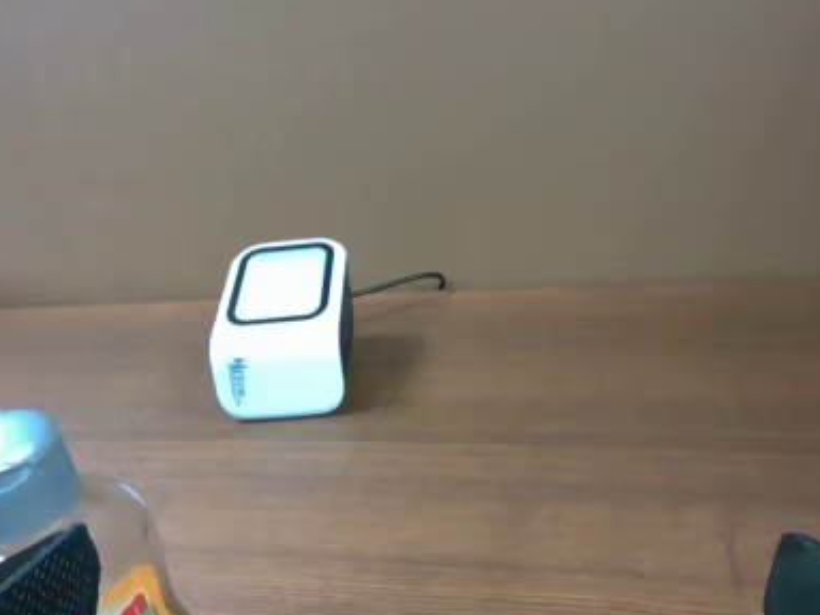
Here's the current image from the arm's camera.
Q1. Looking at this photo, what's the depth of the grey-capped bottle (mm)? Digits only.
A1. 172

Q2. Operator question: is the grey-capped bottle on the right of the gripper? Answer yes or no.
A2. no

